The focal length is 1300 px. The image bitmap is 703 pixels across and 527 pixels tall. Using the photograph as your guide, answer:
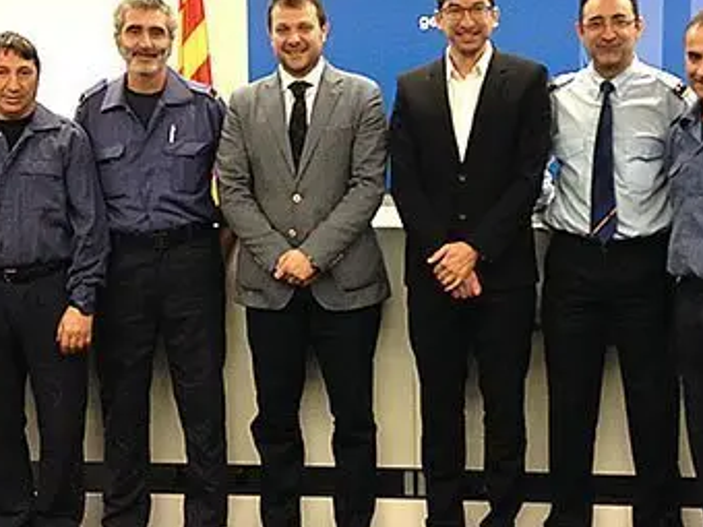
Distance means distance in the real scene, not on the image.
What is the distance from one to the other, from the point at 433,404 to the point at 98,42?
2.90 meters

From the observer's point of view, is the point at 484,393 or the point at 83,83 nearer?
the point at 484,393

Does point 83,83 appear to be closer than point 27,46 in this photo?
No

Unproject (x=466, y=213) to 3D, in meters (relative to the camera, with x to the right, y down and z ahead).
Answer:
(0.32, -0.14, 3.65)

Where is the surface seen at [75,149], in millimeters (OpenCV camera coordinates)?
(-800, -331, 3813)

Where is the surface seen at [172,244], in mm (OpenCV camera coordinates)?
(-523, -55, 3836)

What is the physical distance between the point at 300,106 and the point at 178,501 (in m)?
1.36

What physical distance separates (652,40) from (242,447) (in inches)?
104

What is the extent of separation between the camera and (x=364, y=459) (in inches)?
152

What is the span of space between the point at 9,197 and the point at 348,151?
3.22ft

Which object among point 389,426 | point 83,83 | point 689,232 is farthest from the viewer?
point 83,83

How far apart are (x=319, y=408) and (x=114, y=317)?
69cm

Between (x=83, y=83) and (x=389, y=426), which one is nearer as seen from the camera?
(x=389, y=426)

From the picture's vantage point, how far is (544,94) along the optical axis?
3660mm

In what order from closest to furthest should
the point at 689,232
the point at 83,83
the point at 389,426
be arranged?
the point at 689,232, the point at 389,426, the point at 83,83

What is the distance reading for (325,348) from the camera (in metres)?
3.82

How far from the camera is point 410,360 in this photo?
13.1 feet

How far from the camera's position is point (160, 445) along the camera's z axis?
4162 millimetres

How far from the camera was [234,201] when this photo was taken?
12.3 ft

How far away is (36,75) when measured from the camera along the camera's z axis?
385cm

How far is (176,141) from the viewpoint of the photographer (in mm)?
3850

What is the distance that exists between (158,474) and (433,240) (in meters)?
1.28

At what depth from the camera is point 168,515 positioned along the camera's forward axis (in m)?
4.22
